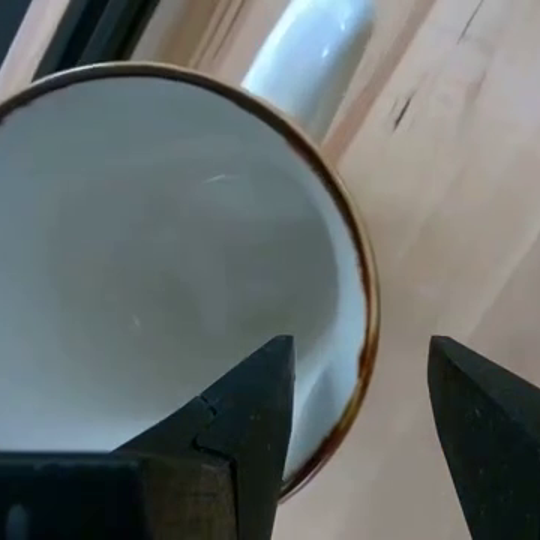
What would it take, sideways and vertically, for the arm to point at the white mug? Along its own axes, the gripper should go toward the white mug by 56 millimetres to the left and 23 millimetres up.
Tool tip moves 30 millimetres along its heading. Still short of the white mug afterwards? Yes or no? No
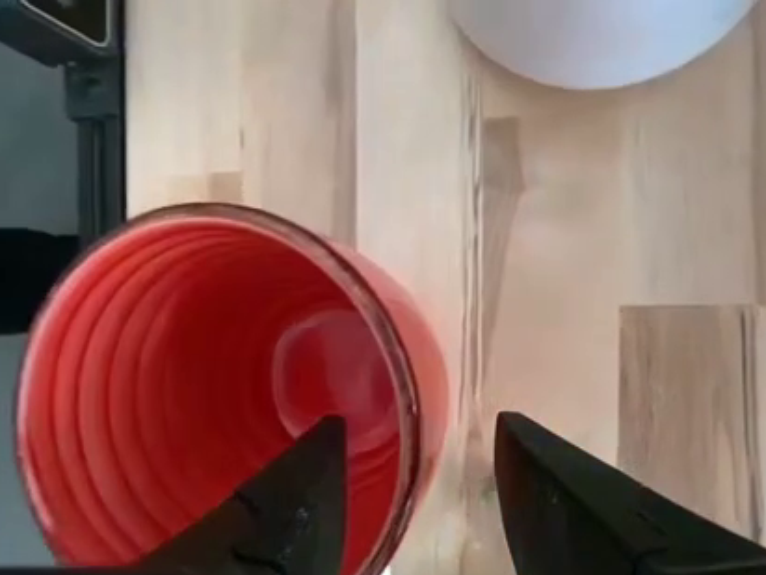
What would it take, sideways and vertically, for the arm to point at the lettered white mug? Along its own axes, the gripper should go toward the lettered white mug by 56 millimetres to the right and 76 millimetres up.
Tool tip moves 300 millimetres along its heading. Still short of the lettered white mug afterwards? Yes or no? No
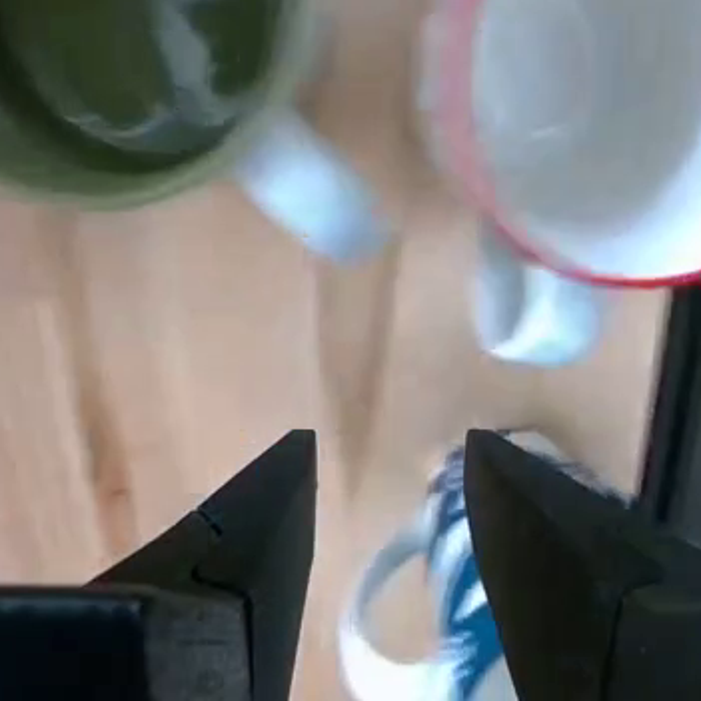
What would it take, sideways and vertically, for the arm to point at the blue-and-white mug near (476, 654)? Along its own axes, the gripper should go toward the blue-and-white mug near (476, 654) by 25 millimetres to the right and 78 millimetres down.
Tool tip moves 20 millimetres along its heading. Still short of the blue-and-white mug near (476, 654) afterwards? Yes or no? Yes
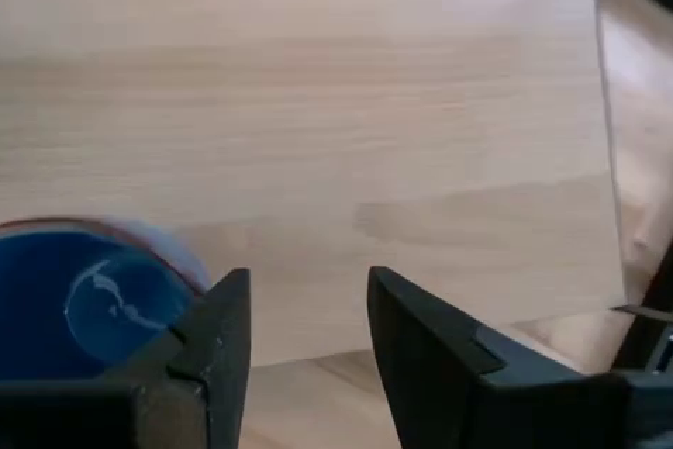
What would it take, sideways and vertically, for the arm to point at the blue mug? Along its own axes, the gripper should go toward the blue mug by 95 millimetres to the left and 56 millimetres down.
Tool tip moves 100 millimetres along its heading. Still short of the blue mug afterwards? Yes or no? No
